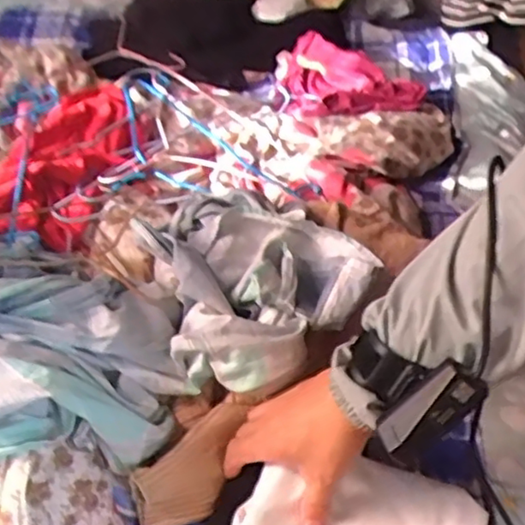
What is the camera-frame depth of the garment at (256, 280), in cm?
60.4
